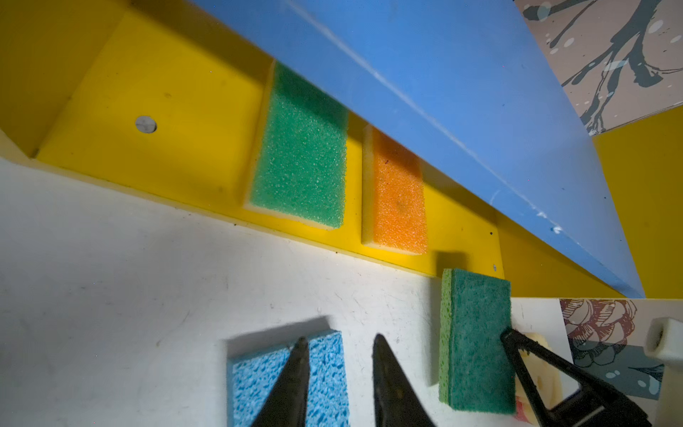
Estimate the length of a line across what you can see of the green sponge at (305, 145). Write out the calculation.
True size ≈ 6.9 cm
Edge pixels: (257, 137), (345, 153)
Size in the image = √((345 − 257)² + (153 − 137)²) = 89 px
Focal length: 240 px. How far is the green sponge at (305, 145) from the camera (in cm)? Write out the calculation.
Distance from the camera = focal length × true size / size in the image = 240 × 6.9 / 89 = 18.6 cm
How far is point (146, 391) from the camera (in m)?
0.121
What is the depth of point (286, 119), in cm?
17.1
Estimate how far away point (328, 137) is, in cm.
19.3
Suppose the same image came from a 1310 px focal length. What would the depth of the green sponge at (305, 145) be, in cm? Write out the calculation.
Distance from the camera = focal length × true size / size in the image = 1310 × 6.9 / 89 = 101.6 cm
